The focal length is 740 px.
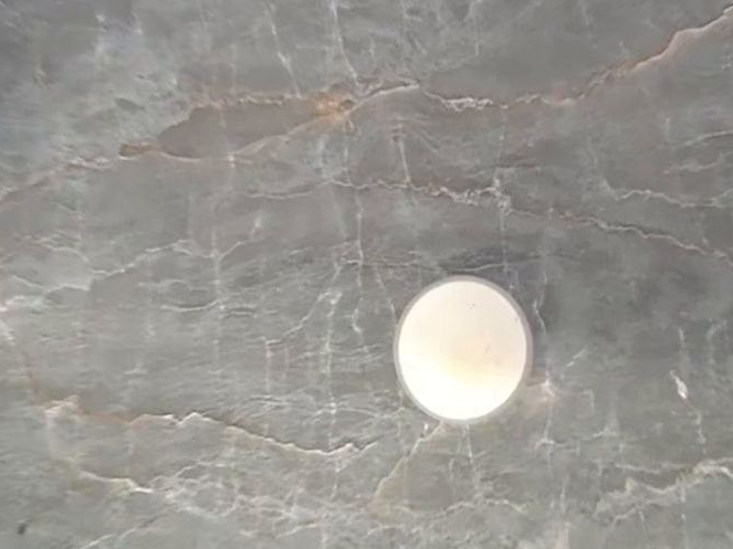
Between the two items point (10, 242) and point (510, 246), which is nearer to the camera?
point (510, 246)

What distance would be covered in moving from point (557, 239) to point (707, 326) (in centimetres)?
4.9

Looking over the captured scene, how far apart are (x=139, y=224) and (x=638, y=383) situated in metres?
0.161

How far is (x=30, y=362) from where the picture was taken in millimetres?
244

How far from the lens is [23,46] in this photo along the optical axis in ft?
0.882

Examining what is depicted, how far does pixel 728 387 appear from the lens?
20.2 cm

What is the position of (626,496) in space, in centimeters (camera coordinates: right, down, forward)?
(7.5, 6.0, 20.1)

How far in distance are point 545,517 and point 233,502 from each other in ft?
0.306

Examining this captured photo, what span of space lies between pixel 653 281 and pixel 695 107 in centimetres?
5.0

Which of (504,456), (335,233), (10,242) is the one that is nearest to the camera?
(504,456)

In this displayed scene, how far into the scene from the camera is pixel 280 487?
0.220 meters

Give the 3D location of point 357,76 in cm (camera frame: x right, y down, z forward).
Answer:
(-0.1, -5.6, 24.3)

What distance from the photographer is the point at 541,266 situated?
0.220 meters

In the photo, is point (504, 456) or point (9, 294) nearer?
point (504, 456)

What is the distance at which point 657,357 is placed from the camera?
0.207 meters

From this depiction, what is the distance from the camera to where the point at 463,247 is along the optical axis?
0.225 metres

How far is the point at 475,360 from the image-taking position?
21.0 cm

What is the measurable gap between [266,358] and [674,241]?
126 millimetres

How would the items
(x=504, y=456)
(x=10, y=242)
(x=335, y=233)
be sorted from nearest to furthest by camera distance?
1. (x=504, y=456)
2. (x=335, y=233)
3. (x=10, y=242)

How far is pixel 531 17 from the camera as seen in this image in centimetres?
23.7

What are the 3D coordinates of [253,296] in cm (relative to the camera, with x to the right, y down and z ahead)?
(-3.4, 0.8, 23.5)

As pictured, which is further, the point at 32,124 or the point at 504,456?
the point at 32,124

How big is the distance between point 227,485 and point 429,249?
0.298 feet
